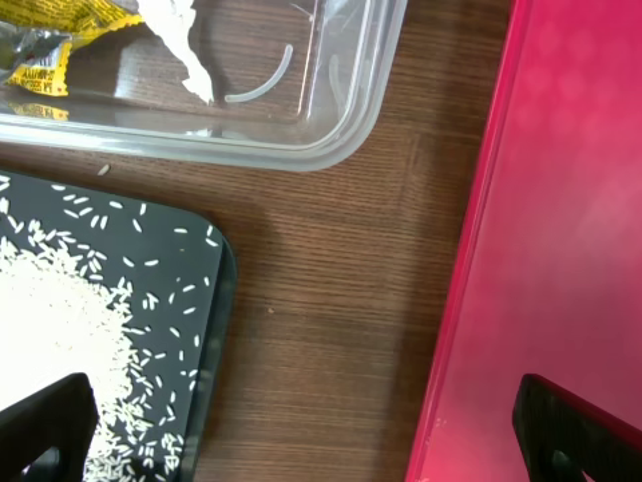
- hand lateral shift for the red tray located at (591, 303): right 16 cm
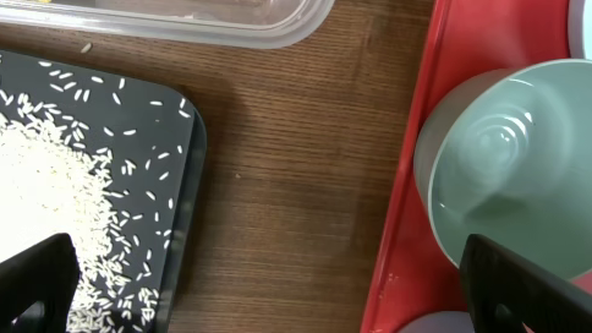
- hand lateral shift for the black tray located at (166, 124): left 6 cm
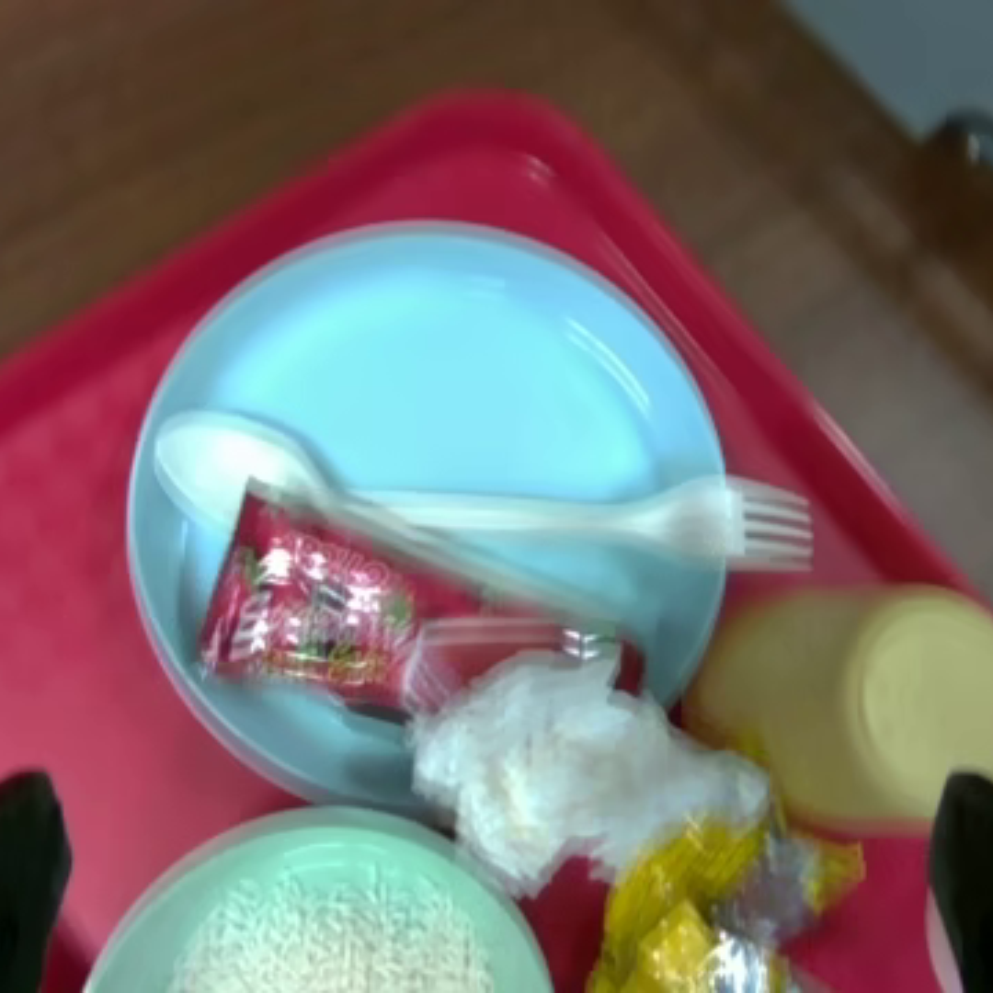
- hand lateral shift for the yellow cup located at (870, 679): right 9 cm
